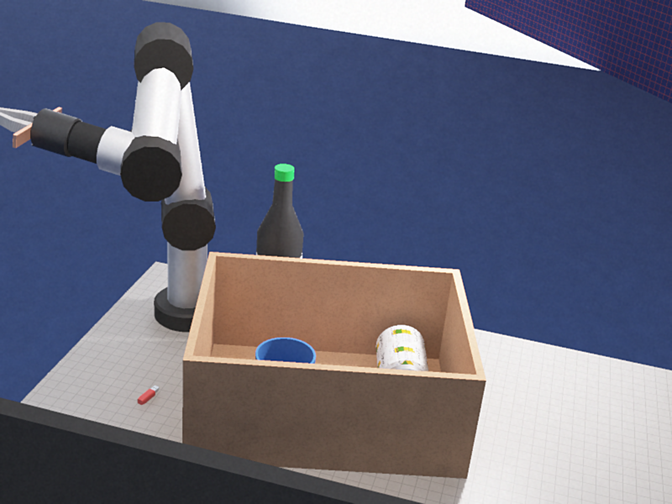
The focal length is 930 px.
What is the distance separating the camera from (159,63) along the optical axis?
135.0 cm

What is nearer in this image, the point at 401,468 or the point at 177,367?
the point at 401,468

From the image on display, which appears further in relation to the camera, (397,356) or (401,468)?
(397,356)

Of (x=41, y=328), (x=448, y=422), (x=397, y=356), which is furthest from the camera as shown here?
(x=41, y=328)

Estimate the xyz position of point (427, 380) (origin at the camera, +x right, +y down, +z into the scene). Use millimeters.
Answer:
(122, 169, 1224)

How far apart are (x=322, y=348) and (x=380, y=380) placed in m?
0.332

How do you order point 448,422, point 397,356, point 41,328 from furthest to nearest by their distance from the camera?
1. point 41,328
2. point 397,356
3. point 448,422

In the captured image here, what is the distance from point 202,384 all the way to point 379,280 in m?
0.381

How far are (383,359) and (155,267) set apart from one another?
54.0 cm

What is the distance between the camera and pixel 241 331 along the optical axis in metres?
1.529

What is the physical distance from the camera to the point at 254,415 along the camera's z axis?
4.101 feet

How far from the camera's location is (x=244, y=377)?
1.221m

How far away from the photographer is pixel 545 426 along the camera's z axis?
4.675 feet

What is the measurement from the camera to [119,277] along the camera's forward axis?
290.8cm

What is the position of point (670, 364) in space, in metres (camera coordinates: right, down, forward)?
(0.988, 0.331, 2.735)

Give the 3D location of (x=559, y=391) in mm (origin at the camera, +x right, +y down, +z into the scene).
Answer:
(364, 227, 1510)

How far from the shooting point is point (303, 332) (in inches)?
60.26

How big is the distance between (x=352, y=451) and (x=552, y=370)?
0.448 meters

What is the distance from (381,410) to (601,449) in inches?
14.64

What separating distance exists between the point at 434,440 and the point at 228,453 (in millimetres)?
286

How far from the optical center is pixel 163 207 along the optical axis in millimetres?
1509

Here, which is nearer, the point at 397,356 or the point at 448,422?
the point at 448,422

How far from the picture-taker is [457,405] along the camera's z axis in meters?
1.243
